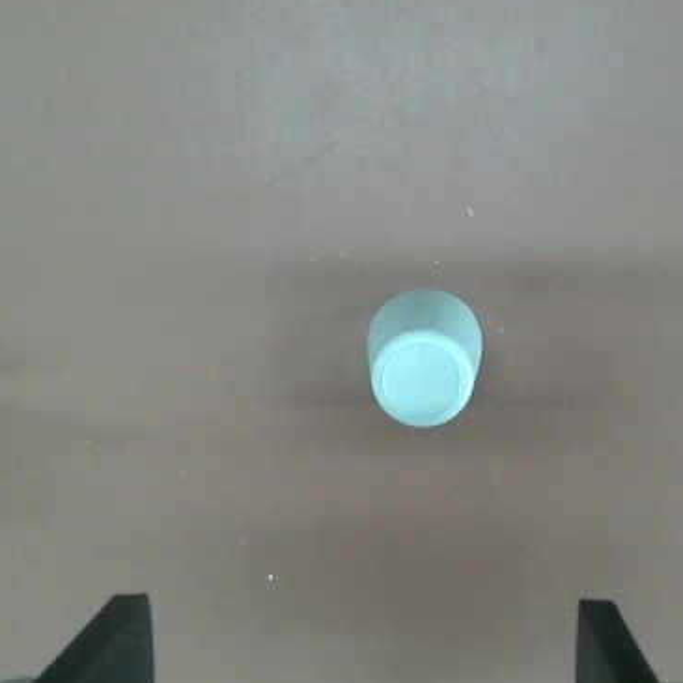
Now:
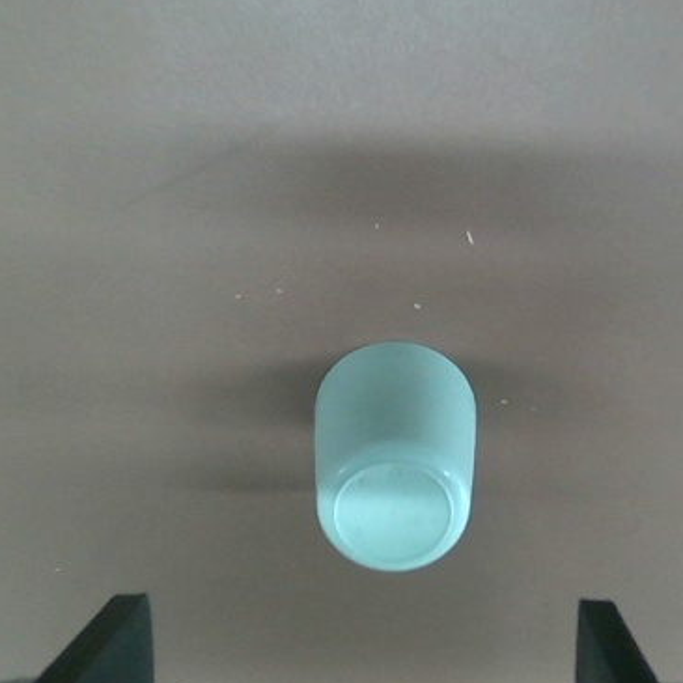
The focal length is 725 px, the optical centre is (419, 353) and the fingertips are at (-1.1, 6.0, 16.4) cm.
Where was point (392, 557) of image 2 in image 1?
[421, 413]
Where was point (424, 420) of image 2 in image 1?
[442, 321]
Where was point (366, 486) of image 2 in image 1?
[403, 360]
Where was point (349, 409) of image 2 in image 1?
[390, 318]
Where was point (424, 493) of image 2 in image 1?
[441, 364]
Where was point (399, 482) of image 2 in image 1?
[424, 356]
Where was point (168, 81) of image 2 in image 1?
[268, 116]
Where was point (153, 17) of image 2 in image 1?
[258, 78]
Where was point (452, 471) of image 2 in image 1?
[459, 349]
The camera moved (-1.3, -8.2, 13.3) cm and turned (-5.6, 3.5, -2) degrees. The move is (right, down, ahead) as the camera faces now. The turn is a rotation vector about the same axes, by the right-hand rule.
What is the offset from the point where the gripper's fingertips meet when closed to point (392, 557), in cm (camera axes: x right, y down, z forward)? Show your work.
In image 1: (421, 413)
Lens distortion: small
Corrected for the turn = (421, 413) rotated by (5.6, -3.5, 2) degrees = (376, 341)
Disparity in y = 341 - 557 = -216 px
Pixels from centre = 341 - 353 = -12 px
Depth = (focal length * move down - pixels from centre * move ahead) / disparity = (725 * (-8.2) - (-12) * 13.3) / (-216) = (-5945 - (-159.6)) / (-216) = -5785.4 / (-216) = 26.8 cm
Right of the camera = (x - centre x) * depth / focal length = (392 - 419) * 26.8 / 725 = -1.0 cm
Down from the camera = (y - centre y) * depth / focal length = (557 - 353) * 26.8 / 725 = 7.5 cm
Offset = (right, down, depth) - fingertips = (-1.0, 7.5, 26.8) - (-1.1, 6.0, 16.4) = (0.1, 1.5, 10.4) cm
Between the fingers? no
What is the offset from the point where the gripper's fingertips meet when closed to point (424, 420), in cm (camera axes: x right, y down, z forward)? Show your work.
In image 1: (442, 321)
Lens distortion: small
Corrected for the turn = (442, 321) rotated by (5.6, -3.5, 2) degrees = (400, 250)
Disparity in y = 250 - 420 = -170 px
Pixels from centre = 250 - 353 = -103 px
Depth = (focal length * move down - pixels from centre * move ahead) / disparity = (725 * (-8.2) - (-103) * 13.3) / (-170) = (-5945 - (-1369.9)) / (-170) = -4575.1 / (-170) = 26.9 cm
Right of the camera = (x - centre x) * depth / focal length = (424 - 419) * 26.9 / 725 = 0.2 cm
Down from the camera = (y - centre y) * depth / focal length = (420 - 353) * 26.9 / 725 = 2.5 cm
Offset = (right, down, depth) - fingertips = (0.2, 2.5, 26.9) - (-1.1, 6.0, 16.4) = (1.3, -3.5, 10.5) cm
Between the fingers? no
